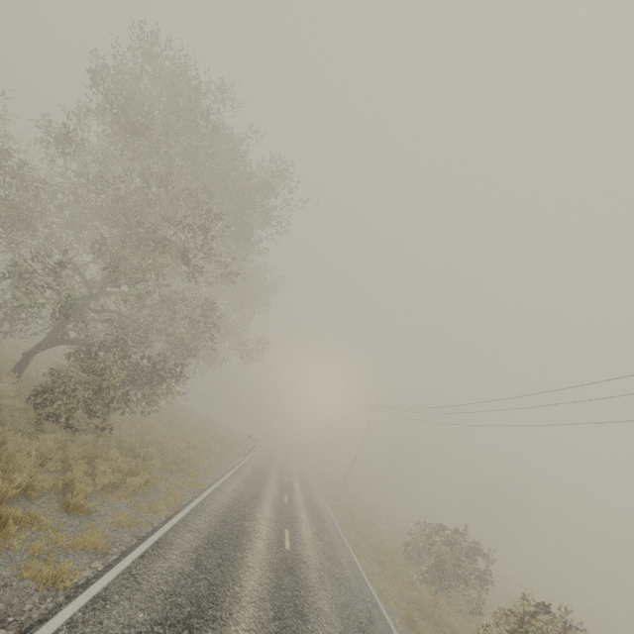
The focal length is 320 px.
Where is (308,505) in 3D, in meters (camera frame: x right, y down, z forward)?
(-0.54, 12.16, 20.42)

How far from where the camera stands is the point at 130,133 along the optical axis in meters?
12.4

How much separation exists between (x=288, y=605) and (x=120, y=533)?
4.35 metres

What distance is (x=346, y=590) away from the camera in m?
10.2

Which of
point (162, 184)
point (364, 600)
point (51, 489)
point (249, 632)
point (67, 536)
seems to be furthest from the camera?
point (162, 184)

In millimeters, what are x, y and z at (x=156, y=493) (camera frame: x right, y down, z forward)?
(-5491, 6031, 10812)

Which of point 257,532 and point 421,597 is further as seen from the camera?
point 421,597

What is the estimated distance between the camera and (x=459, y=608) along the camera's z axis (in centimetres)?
1448

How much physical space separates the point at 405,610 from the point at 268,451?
1313 inches

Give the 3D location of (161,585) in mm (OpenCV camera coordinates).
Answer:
(-2982, 5173, 6098)

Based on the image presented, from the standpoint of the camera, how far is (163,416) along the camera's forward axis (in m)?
25.1

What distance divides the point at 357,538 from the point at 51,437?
17638 mm

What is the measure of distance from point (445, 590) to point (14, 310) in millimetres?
26610

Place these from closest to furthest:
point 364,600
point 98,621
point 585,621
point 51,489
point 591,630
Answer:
point 98,621 → point 51,489 → point 364,600 → point 591,630 → point 585,621

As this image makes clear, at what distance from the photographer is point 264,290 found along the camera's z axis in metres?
34.6

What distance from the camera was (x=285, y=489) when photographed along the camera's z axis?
21.6 m

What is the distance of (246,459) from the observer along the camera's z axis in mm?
26859

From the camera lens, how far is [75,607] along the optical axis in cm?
476

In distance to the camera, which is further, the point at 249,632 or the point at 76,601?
the point at 249,632
